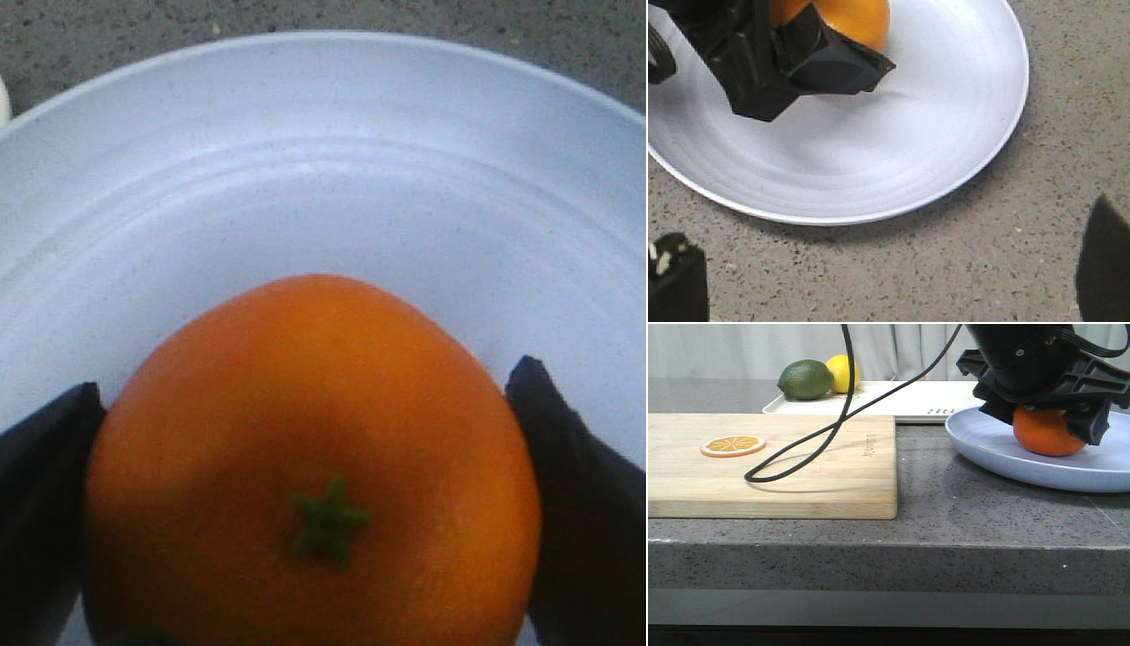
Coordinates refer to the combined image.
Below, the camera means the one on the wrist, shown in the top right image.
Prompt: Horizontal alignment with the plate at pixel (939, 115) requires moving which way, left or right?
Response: right

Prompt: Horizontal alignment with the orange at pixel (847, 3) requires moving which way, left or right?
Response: left

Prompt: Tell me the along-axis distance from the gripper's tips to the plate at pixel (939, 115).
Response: ~20.8 cm

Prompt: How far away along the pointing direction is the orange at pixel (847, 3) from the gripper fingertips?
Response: ~19.7 cm

